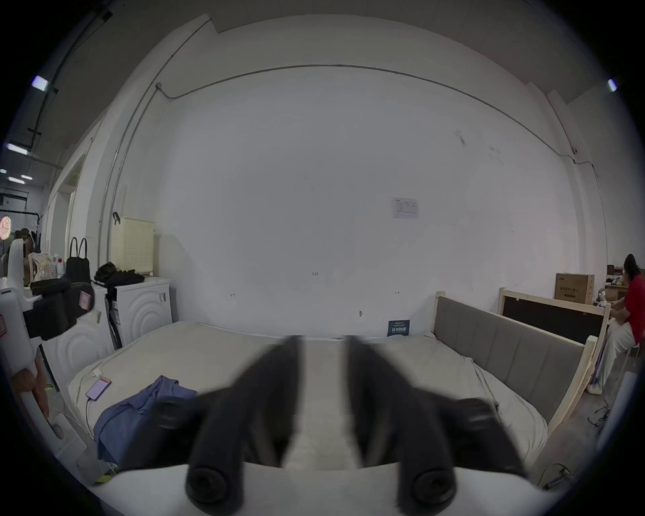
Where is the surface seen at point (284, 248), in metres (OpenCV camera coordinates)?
(-0.279, -0.069, 1.366)

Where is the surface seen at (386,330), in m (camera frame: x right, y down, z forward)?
(0.482, 0.550, 1.331)

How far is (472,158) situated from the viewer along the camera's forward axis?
1.310 metres

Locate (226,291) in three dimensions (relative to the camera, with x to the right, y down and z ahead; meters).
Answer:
(-0.763, 0.266, 1.378)

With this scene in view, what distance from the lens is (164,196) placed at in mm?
1418

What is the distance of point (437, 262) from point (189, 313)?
2.137m

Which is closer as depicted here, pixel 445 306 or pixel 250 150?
pixel 445 306

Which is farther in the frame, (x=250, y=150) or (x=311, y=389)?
(x=250, y=150)

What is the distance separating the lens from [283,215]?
136.9 cm

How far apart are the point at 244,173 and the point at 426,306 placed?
1804 millimetres

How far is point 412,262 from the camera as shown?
1.333 m

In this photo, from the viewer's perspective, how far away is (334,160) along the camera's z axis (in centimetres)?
136.0

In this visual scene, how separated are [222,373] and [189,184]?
63.09 inches

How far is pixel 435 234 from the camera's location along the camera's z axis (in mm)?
1329

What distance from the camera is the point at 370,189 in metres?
1.350

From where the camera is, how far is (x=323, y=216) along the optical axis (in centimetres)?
136.0

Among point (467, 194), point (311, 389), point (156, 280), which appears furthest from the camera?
point (467, 194)

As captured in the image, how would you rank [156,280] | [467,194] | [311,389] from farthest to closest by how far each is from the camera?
1. [467,194]
2. [156,280]
3. [311,389]

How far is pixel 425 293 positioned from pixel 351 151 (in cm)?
126.0

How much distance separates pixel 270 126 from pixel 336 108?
614mm

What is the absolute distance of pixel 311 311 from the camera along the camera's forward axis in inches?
53.23

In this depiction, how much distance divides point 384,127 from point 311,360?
1.846 meters

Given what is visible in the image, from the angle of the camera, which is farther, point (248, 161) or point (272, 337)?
point (248, 161)
